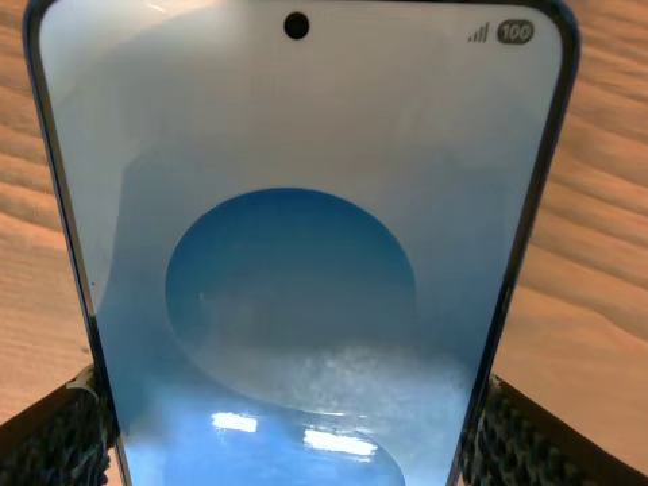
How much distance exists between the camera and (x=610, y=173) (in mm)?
158

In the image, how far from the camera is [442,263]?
7.7cm

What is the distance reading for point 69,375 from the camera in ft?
0.555

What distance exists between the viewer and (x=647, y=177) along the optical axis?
15.9 cm

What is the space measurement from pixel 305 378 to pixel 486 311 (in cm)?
3.6

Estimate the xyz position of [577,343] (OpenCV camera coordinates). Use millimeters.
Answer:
(100, 40, 180)

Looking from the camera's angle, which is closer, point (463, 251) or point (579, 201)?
point (463, 251)

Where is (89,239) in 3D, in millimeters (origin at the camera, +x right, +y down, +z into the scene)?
(-41, -1, 73)

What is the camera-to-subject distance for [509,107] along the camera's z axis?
0.217 ft

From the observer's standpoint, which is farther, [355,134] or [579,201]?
[579,201]

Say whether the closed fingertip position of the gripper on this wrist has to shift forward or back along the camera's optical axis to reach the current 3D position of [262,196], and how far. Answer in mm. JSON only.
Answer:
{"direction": "back", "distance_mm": 24}

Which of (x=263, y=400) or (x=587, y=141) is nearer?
(x=263, y=400)

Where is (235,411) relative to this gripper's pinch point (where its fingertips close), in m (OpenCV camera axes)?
(-0.011, 0.001, -0.005)

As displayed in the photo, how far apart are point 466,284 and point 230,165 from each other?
4.5 centimetres

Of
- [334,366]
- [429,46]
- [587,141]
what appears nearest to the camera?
[429,46]

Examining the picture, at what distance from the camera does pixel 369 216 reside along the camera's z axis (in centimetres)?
7.3

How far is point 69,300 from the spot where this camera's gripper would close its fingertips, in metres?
0.110

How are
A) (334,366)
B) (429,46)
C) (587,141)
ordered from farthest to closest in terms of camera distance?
(587,141) → (334,366) → (429,46)

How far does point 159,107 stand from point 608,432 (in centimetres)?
22.1

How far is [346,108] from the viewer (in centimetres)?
6.5

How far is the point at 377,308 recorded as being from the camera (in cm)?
8.0

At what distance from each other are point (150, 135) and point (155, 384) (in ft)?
0.163

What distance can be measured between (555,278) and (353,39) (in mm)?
142

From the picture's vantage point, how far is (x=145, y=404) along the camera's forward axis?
0.088m

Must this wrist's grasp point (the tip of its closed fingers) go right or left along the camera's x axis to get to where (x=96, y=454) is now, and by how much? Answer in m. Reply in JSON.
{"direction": "left", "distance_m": 0.041}

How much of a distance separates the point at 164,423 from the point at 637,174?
17.0 centimetres

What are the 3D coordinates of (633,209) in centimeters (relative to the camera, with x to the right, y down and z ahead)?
(11.0, -1.2, 16.3)
